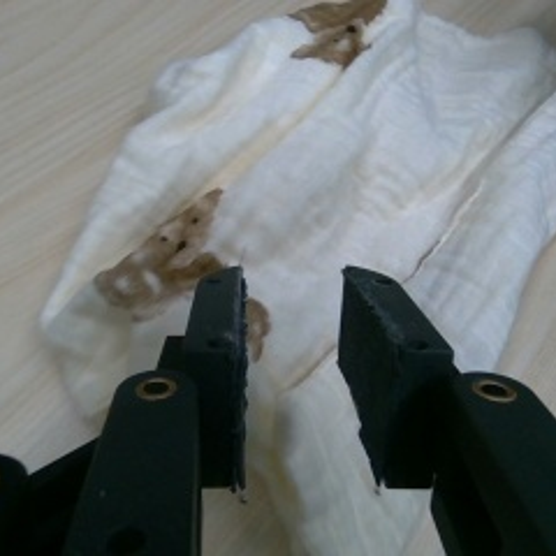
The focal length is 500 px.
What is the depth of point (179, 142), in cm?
17.7
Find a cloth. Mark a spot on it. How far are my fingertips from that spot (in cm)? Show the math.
Where the fingertips would meet: at (293, 311), depth ~ 11.4 cm
Cloth: at (378, 142), depth ~ 21.9 cm
Ahead = object depth - fingertip depth = 21.9 - 11.4 = 10.5 cm
Right of the fingertips ~ 4.6 cm
Down from the fingertips ~ -6.7 cm
Straight-line distance = sqrt(ahead**2 + right**2 + down**2) = sqrt(10.5**2 + 4.6**2 + (-6.7)**2) = 13.3 cm
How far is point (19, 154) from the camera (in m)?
0.207
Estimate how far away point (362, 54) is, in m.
0.210
